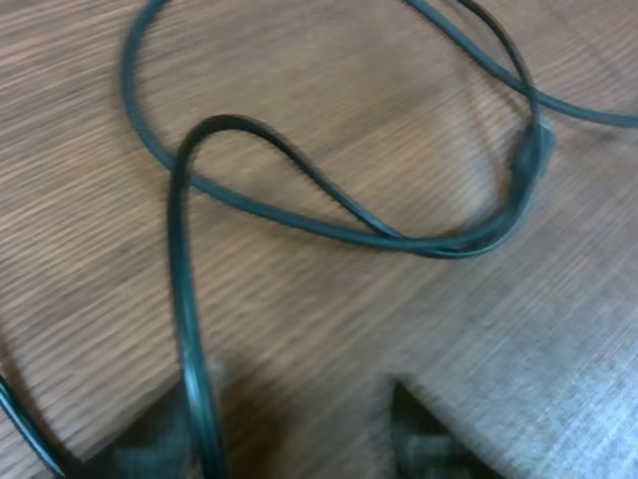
Please estimate how far pixel (311, 104) lies from pixel (540, 269). Report lengths in metres. Digits only. 0.099
Please estimate how far pixel (360, 385) lies from pixel (55, 284). Report lengths in metres. Digits only. 0.087
Please estimate how far pixel (419, 119) lies from pixel (120, 181). Report lengths in metres. Digits only. 0.110
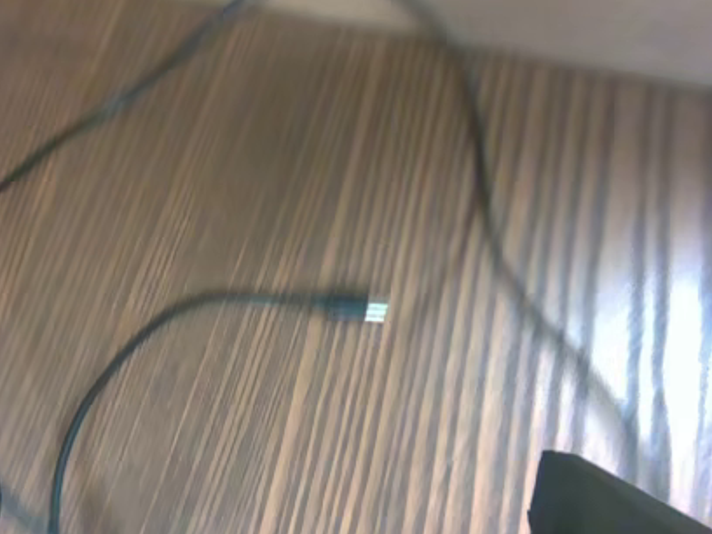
Please estimate how far pixel (437, 269) lies from pixel (599, 61). Report lengths in metres. Digits only. 0.114
Please estimate how far pixel (47, 348) lies from pixel (599, 475). Report lengths in metres. Digits only. 0.199
Please estimate how far pixel (632, 225) lies from pixel (187, 383). Report lengths in metres. Digits only. 0.185
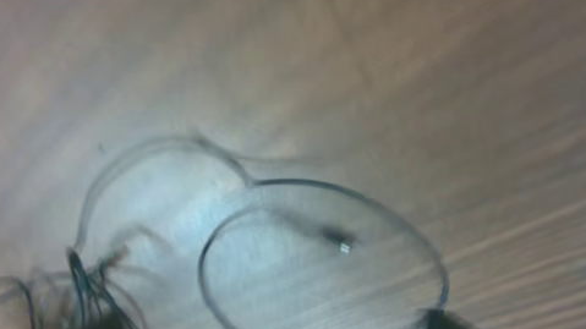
Please estimate how far pixel (300, 231) lies from pixel (28, 21). Report lengths in metres. Digits only. 0.375
Please estimate how far pixel (242, 279) lies from pixel (427, 20). Report lengths in metres. Digits only. 0.250
Please estimate how far pixel (55, 234) lies from pixel (6, 121). Report lengths in metres. Digits only. 0.148
